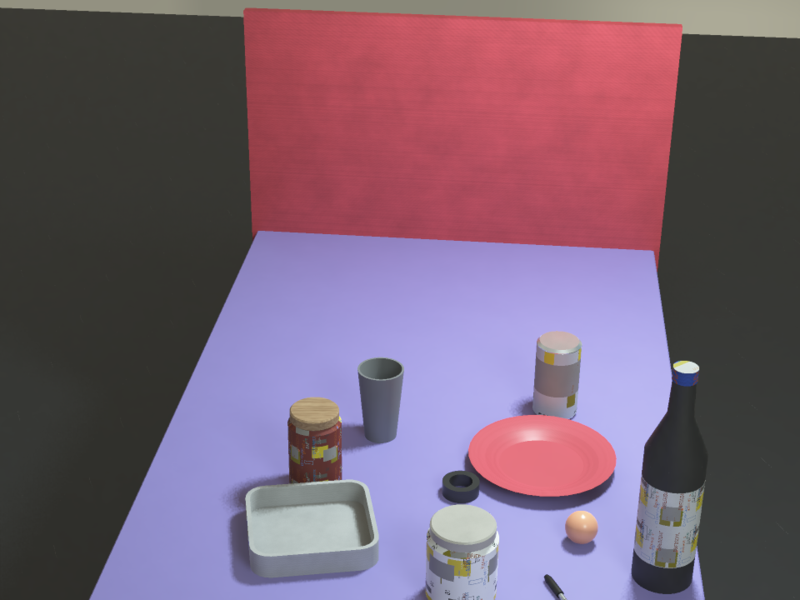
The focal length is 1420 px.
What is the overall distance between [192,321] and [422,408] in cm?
171.8

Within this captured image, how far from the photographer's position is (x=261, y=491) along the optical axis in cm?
188.4

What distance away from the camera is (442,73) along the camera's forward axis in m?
2.528

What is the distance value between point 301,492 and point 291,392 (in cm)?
29.9

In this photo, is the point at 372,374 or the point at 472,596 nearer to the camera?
the point at 472,596

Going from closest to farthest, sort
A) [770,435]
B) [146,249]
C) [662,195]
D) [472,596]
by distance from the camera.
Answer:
[472,596] < [662,195] < [770,435] < [146,249]

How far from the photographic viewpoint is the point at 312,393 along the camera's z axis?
85.32 inches

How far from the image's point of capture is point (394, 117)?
2575mm

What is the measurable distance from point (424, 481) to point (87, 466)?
138.1 cm

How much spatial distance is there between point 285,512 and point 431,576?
0.889ft

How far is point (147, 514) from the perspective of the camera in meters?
1.884

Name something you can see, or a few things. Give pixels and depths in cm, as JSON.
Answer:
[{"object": "cup", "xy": [380, 397], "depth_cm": 200.2}]

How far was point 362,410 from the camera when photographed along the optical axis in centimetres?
204.2

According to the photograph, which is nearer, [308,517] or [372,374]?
[308,517]

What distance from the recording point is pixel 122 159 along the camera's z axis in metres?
4.773

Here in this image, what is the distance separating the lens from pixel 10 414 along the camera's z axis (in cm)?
331.9

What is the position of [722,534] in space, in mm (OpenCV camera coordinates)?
(667, 486, 2931)

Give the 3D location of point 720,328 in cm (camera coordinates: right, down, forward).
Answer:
(84.7, 7.6, 373.9)
